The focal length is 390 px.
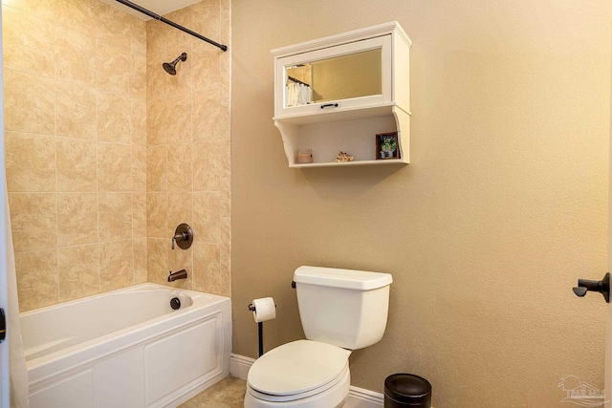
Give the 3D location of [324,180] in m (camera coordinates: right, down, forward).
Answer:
(0.11, -0.14, 2.21)

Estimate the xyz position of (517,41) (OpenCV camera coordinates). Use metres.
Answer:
(0.94, -0.72, 1.71)

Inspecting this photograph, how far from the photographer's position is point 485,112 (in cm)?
179

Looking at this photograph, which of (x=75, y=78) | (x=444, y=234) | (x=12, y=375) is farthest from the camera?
(x=75, y=78)

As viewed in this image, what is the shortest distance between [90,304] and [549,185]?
268 centimetres

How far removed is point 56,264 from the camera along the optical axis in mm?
2379

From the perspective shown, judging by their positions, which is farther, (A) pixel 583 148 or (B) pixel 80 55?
(B) pixel 80 55

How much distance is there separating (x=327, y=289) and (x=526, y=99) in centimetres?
127

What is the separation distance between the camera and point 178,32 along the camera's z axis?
8.96 ft

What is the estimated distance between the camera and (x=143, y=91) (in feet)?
9.53

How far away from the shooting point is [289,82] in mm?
2047

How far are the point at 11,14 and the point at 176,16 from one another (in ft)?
3.21

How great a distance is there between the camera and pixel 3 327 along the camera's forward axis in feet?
3.13

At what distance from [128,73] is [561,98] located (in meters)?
2.68

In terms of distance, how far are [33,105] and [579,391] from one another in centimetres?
313

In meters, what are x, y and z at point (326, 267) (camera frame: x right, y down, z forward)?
(0.12, 0.36, 2.21)

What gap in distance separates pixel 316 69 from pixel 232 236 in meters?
1.21

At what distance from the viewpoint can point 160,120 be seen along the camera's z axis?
284 centimetres

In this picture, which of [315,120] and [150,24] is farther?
[150,24]

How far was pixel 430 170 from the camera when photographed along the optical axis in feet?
6.29

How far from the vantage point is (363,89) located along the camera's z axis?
6.05 ft

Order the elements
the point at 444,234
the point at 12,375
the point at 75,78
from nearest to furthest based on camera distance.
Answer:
1. the point at 12,375
2. the point at 444,234
3. the point at 75,78
